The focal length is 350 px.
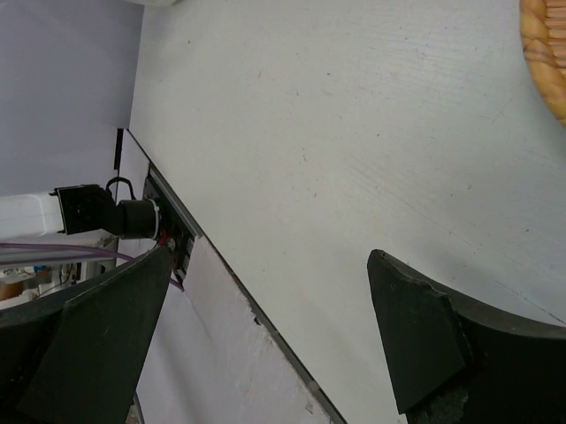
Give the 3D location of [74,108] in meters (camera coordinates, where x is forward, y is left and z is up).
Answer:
(0.698, 0.425, 0.223)

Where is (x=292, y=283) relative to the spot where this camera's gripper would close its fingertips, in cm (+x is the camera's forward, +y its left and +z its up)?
(15.6, -1.4, -4.1)

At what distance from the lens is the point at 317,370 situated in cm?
28.0

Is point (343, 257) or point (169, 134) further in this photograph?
point (169, 134)

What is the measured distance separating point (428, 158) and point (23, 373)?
202 mm

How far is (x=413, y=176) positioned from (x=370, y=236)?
50 millimetres

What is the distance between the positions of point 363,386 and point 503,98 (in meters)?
0.20

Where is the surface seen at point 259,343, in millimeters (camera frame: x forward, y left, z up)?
(346, 24, -126)

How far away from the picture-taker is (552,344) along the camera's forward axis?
0.159 feet

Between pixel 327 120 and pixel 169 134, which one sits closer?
pixel 327 120

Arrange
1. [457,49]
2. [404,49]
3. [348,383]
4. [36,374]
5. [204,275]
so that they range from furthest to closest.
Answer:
[204,275] > [348,383] > [404,49] > [457,49] > [36,374]

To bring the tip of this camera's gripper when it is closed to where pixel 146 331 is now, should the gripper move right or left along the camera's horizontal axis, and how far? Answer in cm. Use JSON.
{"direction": "left", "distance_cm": 4.3}

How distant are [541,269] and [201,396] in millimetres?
448

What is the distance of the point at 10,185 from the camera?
703mm

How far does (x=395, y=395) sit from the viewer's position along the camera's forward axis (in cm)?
11.5

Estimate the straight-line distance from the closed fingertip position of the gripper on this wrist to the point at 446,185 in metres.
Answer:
0.11

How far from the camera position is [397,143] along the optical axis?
0.22 m

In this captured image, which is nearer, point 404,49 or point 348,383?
point 404,49

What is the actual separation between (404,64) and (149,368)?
0.69m

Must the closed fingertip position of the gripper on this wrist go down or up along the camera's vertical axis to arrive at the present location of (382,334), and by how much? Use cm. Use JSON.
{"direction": "down", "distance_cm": 2.8}

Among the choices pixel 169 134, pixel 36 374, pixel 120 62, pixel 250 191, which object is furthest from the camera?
pixel 120 62

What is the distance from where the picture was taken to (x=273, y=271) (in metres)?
0.33

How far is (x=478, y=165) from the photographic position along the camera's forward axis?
7.08 inches

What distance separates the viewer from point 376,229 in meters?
0.23

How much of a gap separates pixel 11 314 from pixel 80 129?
2.537 ft

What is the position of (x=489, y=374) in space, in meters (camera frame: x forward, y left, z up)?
(0.063, -0.038, -0.029)

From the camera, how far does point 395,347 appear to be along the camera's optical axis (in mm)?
115
